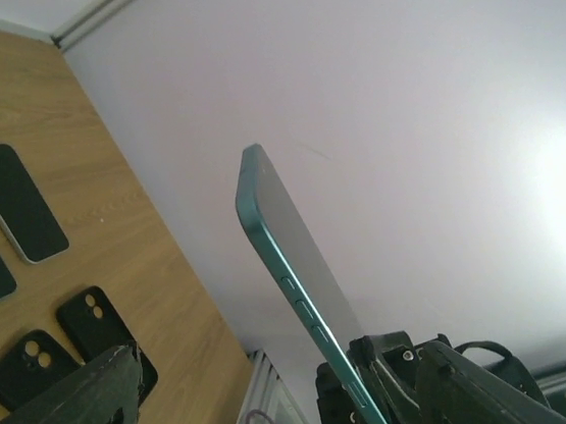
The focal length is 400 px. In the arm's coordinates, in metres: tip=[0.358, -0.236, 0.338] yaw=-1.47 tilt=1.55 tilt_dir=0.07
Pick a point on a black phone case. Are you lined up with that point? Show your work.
Black phone case: pixel (17, 378)
Spot straight below the gripper: left of the image
Gap right in the image ≈ 0.059 m
Gap up in the image ≈ 0.189 m
Image right, in the arm's axes = (cos(yaw), sin(yaw)) = (cos(-1.47), sin(-1.47)) = (0.101, -0.995)
Image up, in the arm's axes = (-sin(yaw), cos(yaw)) = (0.995, 0.101)
Move = gap right × image right + gap up × image up = 0.059 × (0.101, -0.995) + 0.189 × (0.995, 0.101) = (0.194, -0.040) m
Goal = tip + move = (0.358, -0.236) + (0.194, -0.040) = (0.552, -0.276) m
Length of the move = √(0.194² + (-0.040)²) = 0.198 m
Lined up (within 0.02 m)? 0.198 ≥ 0.02, so no
